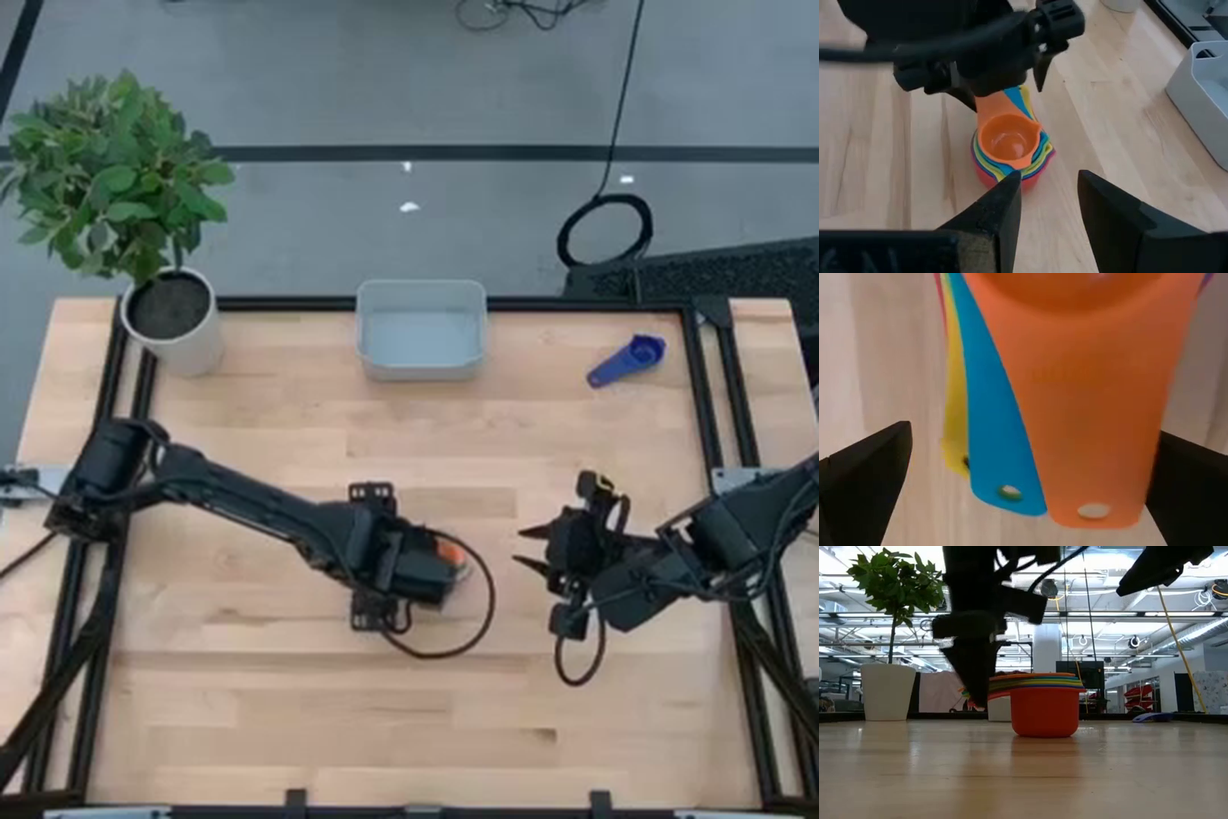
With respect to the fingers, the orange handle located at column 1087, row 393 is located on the right.
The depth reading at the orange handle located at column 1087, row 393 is 75 mm.
